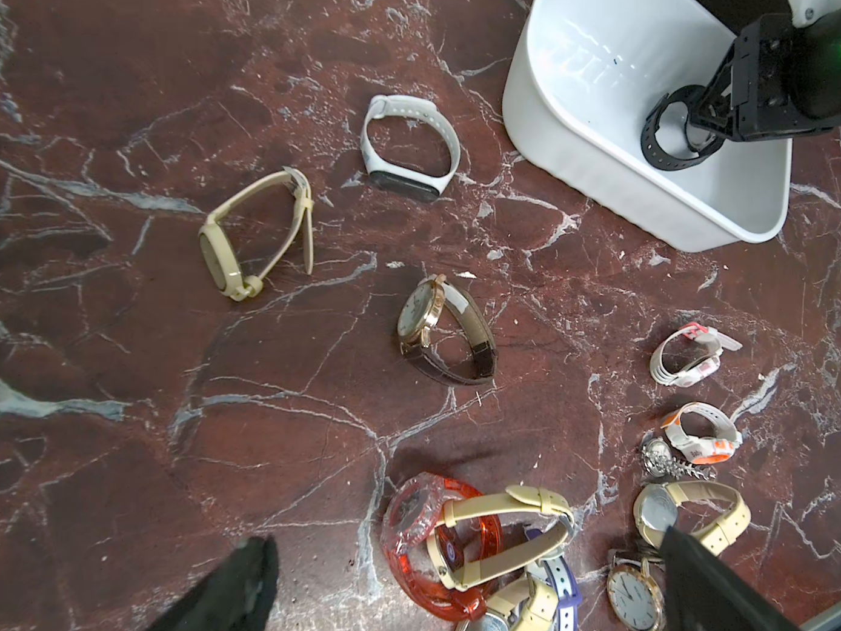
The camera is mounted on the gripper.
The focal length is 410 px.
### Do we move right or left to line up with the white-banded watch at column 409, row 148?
Should be left.

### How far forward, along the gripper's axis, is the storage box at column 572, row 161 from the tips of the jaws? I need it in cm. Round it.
24 centimeters along the approach axis.

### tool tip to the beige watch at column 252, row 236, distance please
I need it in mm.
approx 211 millimeters

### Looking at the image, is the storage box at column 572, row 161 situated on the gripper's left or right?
Right, as far as I can tell.

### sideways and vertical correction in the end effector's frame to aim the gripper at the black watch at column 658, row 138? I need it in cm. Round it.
Shift 17 centimeters right and 6 centimeters up.

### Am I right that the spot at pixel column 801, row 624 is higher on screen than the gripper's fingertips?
No.

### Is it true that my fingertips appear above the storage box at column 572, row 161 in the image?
No.

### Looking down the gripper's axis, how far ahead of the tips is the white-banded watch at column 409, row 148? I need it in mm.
239 millimeters from the fingertips.

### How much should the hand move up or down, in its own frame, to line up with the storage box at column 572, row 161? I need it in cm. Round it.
You'd move 5 centimeters up.

